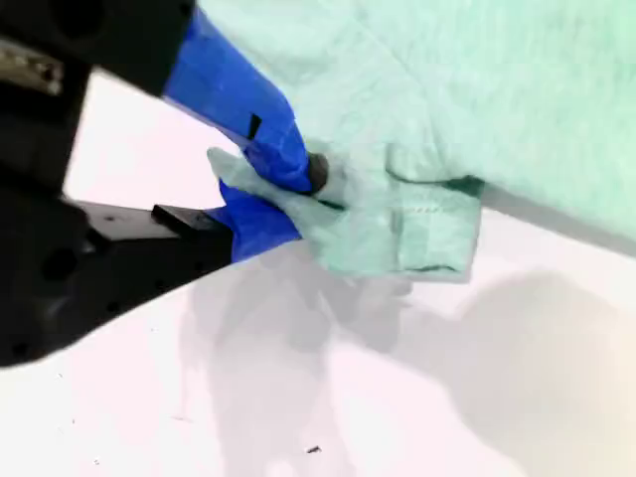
[request] If you measured from the camera, how much farther would the spot at [171, 408] be than the spot at [541, 240]? Roughly is fine. Don't use digits.
[reply] seventy-one millimetres
[request] The spot at [542, 322] to the spot at [593, 304], how far? Roughly is fine. Don't use digits.
[reply] eleven millimetres
[request] What depth would a depth sensor at the camera report for the spot at [31, 389]? Roughly is fine. Don't use digits.
[reply] two hundred five millimetres
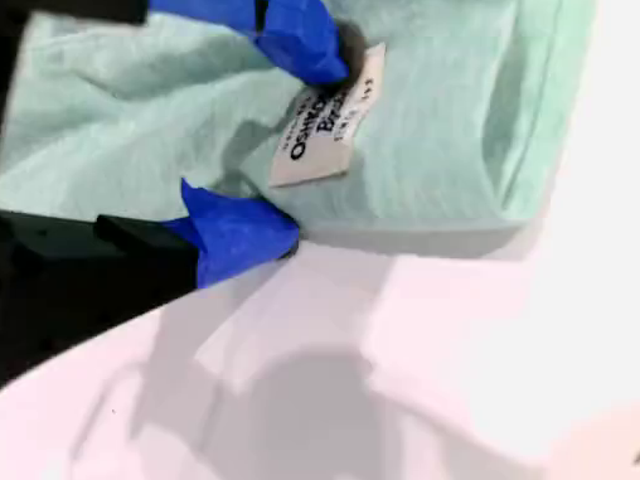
[request] If you measured from the camera, how much farther would the spot at [185, 435] be than the spot at [576, 193]? Roughly is fine. Don't use digits.
[reply] twenty-nine millimetres
[request] The spot at [373, 437] to the spot at [406, 261], how far? Roughly is fine. Don't use digits.
[reply] forty-one millimetres
[request] What depth would a depth sensor at the camera report for the spot at [485, 261]? Roughly is fine. Don't use digits.
[reply] one hundred eleven millimetres
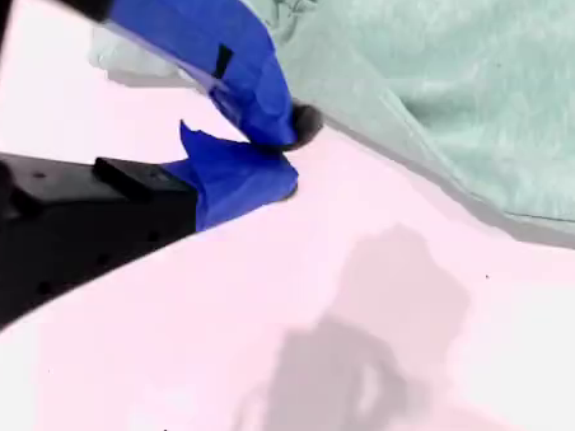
[request] The spot at [180, 310] to the spot at [157, 146], how far? Roughly is fine. Don't use digits.
[reply] eighty-three millimetres
[request] What depth would a depth sensor at the camera report for the spot at [354, 214]? Roughly is fine. Don't use digits.
[reply] one hundred seventy-nine millimetres
